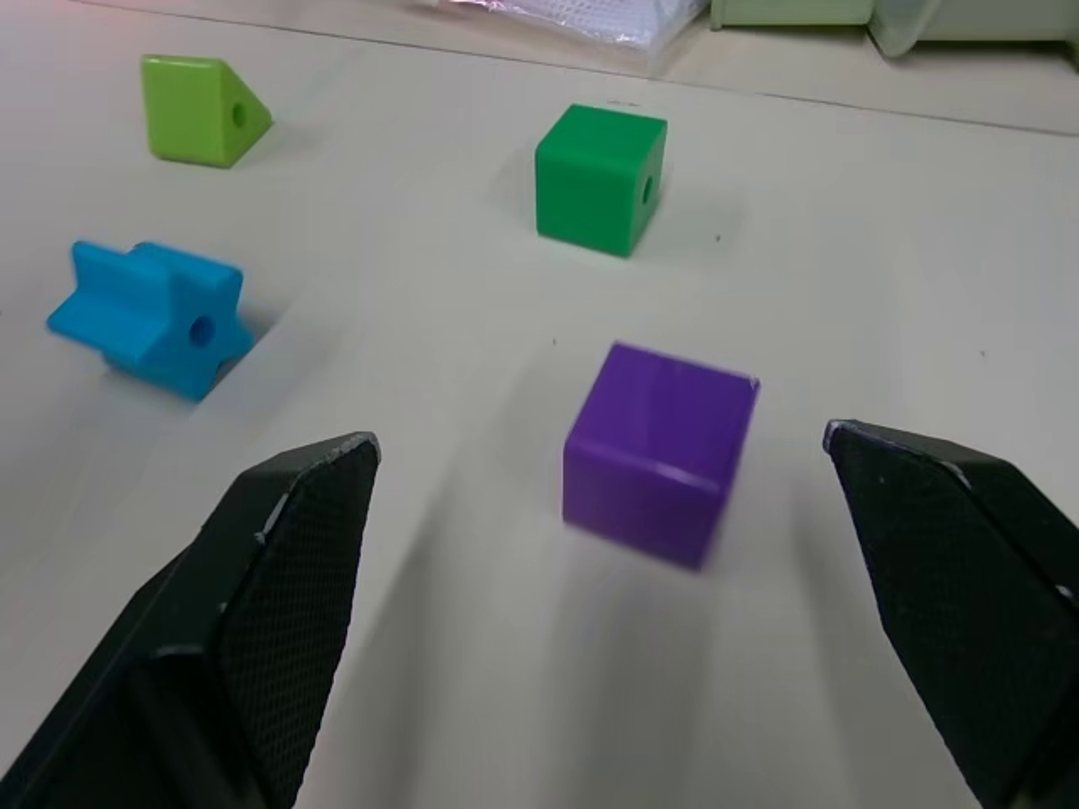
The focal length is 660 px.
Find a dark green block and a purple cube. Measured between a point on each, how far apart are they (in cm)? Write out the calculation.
Dark green block: pixel (601, 155), depth ≈ 16.6 cm
Purple cube: pixel (658, 437), depth ≈ 11.1 cm
Offset in the image plane ≈ 6.8 cm
Depth offset = 16.6 - 11.1 = 5.5 cm
Straight-line distance = √(offset in the image plane² + depth offset²) = √(6.8² + 5.5²) = 8.7 cm
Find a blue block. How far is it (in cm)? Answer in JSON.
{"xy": [152, 304], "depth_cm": 13.7}
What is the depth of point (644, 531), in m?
0.119
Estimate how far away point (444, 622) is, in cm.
11.5
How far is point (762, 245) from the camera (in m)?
0.186
